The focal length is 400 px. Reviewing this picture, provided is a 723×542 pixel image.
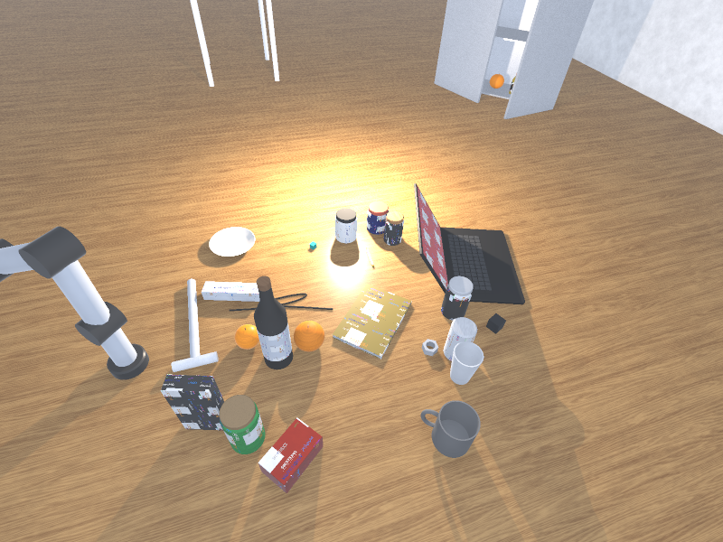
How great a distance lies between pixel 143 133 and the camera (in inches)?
75.51

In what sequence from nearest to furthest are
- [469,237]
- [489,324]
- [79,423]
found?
1. [79,423]
2. [489,324]
3. [469,237]

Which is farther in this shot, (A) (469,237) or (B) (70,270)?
(A) (469,237)

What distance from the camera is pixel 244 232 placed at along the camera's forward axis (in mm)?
1412

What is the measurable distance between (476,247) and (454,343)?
0.483 metres

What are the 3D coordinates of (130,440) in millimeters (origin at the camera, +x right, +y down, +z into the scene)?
(-526, 386, 916)

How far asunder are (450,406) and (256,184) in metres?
1.174

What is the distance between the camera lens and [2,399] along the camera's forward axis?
972 millimetres

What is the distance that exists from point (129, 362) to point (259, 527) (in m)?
0.514

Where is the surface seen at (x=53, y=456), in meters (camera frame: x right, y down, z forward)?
(-0.678, 0.409, 0.886)

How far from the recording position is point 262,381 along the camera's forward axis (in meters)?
1.030

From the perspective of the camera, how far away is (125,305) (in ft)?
3.892

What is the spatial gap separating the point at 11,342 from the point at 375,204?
113.1 centimetres

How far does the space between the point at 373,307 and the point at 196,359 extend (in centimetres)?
50.4

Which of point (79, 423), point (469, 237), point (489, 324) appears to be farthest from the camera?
point (469, 237)

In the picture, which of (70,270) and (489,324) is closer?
(70,270)

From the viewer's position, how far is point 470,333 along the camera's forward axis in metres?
1.009

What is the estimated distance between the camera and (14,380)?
1.008m

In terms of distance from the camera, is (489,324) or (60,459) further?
(489,324)

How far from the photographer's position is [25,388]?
99.4cm

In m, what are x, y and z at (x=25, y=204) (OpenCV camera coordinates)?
(-1.257, -0.249, 1.504)

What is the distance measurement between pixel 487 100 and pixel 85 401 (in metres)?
2.348

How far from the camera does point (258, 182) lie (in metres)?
1.664
